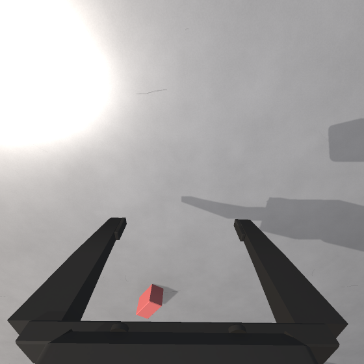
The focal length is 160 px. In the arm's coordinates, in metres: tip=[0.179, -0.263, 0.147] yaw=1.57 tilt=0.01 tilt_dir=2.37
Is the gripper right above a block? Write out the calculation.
Block: pixel (150, 301)
Spot straight below the gripper: (180, 188)
Error right in the image ≈ -0.034 m
Error up in the image ≈ -0.145 m
Image right, in the arm's axes = (cos(yaw), sin(yaw)) = (cos(1.57), sin(1.57)) = (0.001, 1.000)
Image up, in the arm's axes = (-sin(yaw), cos(yaw)) = (-1.000, 0.001)
Move = error right * image right + error up * image up = -0.034 * (0.001, 1.000) + (-0.145) * (-1.000, 0.001) = (0.145, -0.034) m
Target = tip + move = (0.179, -0.263) + (0.145, -0.034) = (0.324, -0.297) m
Length of the move = sqrt(0.145^2 + (-0.034)^2) = 0.149 m
Lined up (within 0.02 m)? 0.149 >= 0.02, so no
